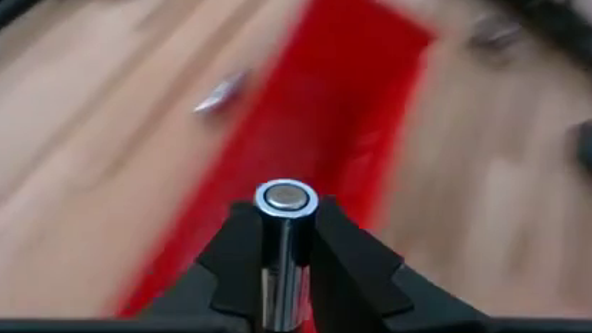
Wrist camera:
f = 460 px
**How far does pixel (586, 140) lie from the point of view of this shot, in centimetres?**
Approx. 49.9 cm.

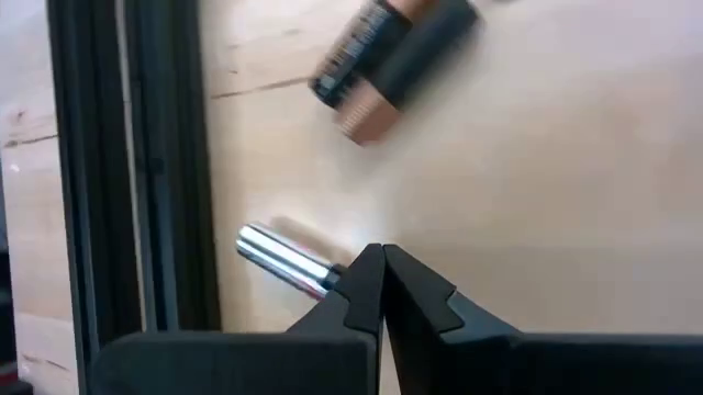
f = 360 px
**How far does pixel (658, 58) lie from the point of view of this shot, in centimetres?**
Approx. 8.3 cm.

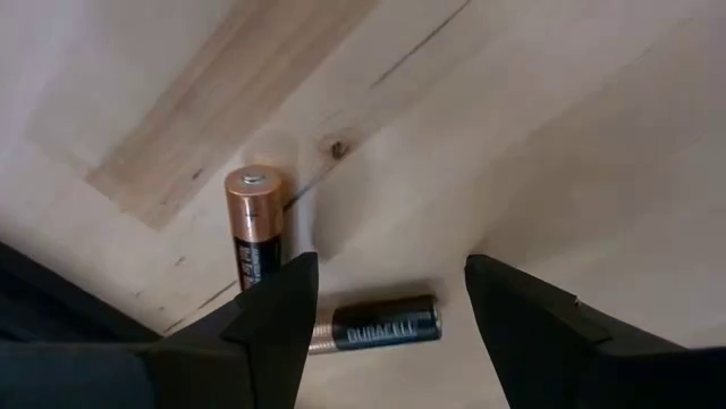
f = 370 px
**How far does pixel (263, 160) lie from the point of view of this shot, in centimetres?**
Approx. 9.4 cm.

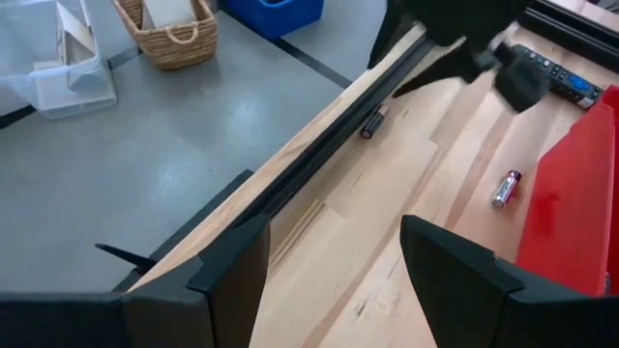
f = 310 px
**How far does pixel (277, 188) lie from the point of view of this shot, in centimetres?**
Approx. 29.0 cm.

